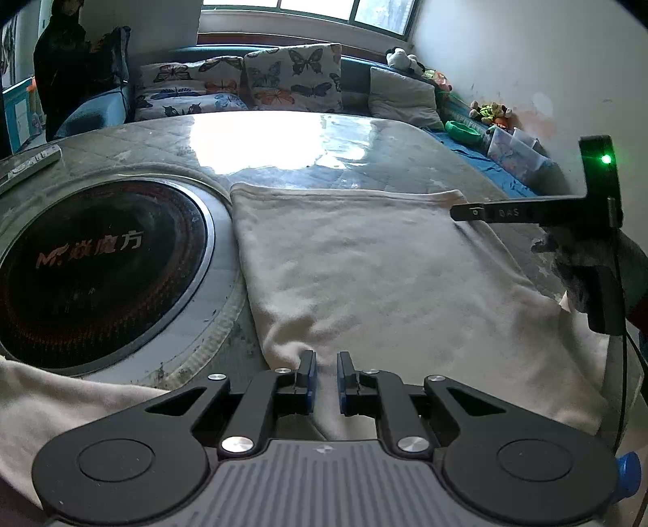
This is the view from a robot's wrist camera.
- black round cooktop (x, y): (89, 264)
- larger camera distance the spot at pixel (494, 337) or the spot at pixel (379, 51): the spot at pixel (379, 51)
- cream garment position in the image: (364, 267)
